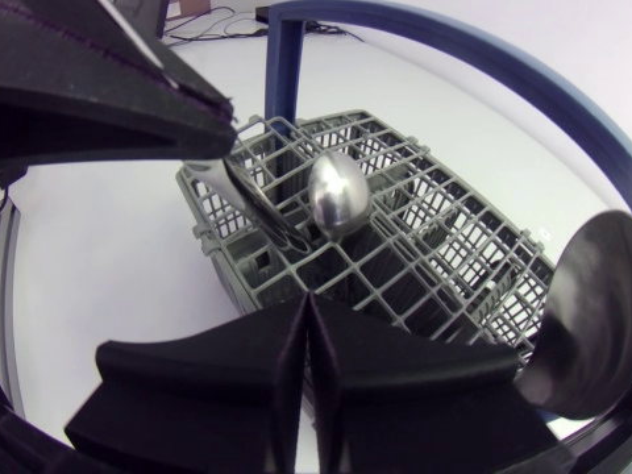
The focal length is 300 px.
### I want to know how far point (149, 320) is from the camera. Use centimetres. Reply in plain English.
It's about 22 cm away.

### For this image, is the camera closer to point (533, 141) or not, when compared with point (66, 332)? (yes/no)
no

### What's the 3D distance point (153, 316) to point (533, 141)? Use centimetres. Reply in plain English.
Around 68 cm, point to point.

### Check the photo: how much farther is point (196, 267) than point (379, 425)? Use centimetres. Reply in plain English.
Point (196, 267) sits 22 cm further back.

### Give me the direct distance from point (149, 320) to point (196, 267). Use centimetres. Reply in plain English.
7 cm

